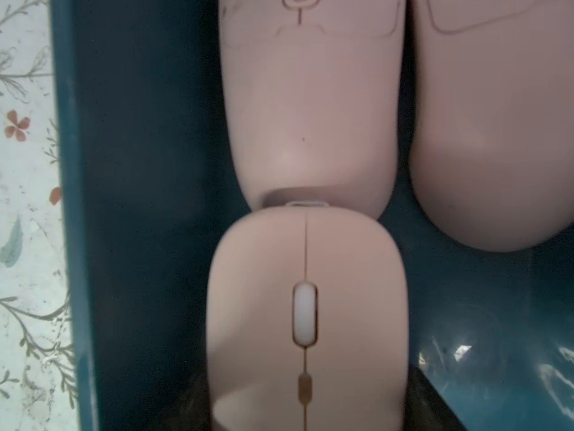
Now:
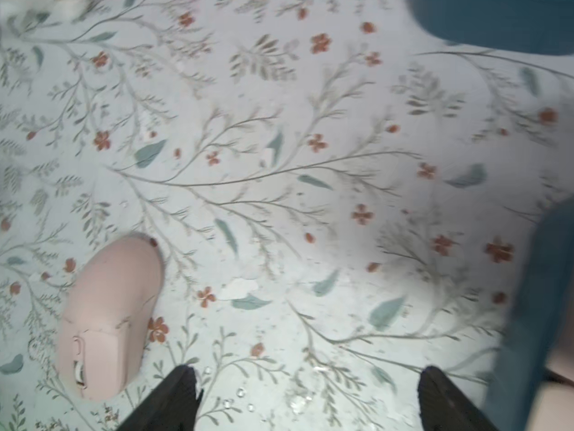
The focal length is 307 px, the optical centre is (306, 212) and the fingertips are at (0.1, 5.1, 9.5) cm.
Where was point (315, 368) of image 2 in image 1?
[42, 360]
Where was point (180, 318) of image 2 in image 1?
out of view
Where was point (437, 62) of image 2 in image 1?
out of view
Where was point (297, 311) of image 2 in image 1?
out of view
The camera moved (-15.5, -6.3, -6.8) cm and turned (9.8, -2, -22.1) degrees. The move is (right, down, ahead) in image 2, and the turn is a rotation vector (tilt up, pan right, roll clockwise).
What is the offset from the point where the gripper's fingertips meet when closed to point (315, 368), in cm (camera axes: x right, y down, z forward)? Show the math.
Same point in image 1: (42, 360)
Lens distortion: small
With the camera's turn undone = (42, 360) rotated by (-9.8, 2, 22.1) degrees = (-5, 305)
Shift in x = -5 - 315 = -320 px
Pixels from centre = -5 - 306 = -311 px
Depth = (focal length * move right - pixels from centre * move ahead) / shift = (307 * (-15.5) - (-311) * (-6.8)) / (-320) = (-4758.5 - 2114.8) / (-320) = -6873.3 / (-320) = 21.5 cm
Right of the camera: about 0.6 cm
Down from the camera: about 10.2 cm
Offset = (right, down, depth) - fingertips = (0.6, 10.2, 21.5) - (0.1, 5.1, 9.5) = (0.5, 5.1, 12.0) cm
Between the fingers? no
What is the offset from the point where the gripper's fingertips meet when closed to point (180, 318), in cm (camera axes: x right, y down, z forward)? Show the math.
Same point in image 1: out of view, so can't triangulate
Depth: about 24.0 cm
Right of the camera: about -9.9 cm
Down from the camera: about 7.7 cm
Offset = (right, down, depth) - fingertips = (-9.9, 7.7, 24.0) - (0.1, 5.1, 9.5) = (-10.0, 2.6, 14.5) cm
Between the fingers? no
